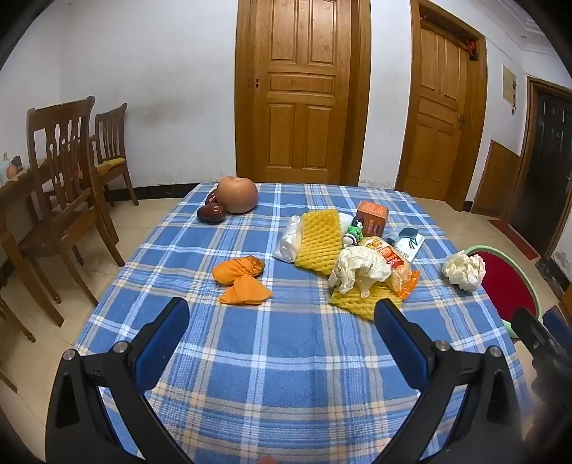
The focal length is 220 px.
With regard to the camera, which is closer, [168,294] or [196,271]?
[168,294]

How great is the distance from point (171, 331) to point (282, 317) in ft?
0.487

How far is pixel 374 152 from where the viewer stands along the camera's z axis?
1.551 m

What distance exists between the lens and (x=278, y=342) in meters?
0.189

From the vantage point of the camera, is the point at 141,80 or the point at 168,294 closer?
the point at 168,294

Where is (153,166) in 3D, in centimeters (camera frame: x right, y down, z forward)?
(-111.6, -60.4, 158.3)

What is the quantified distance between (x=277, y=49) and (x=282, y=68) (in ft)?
0.598

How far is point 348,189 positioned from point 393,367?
417mm

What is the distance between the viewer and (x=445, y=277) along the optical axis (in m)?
0.257

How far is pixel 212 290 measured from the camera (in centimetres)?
24.1

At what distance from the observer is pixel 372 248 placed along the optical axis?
259 mm

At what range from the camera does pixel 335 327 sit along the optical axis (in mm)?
204

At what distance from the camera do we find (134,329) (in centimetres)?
18.1

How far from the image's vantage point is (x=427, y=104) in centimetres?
142.6

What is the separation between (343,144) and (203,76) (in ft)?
4.138

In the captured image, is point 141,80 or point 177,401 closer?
point 177,401

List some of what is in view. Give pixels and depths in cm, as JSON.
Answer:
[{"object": "doors", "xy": [303, 89], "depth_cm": 147.4}]

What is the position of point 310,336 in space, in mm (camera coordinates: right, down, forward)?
(26, 97, 196)
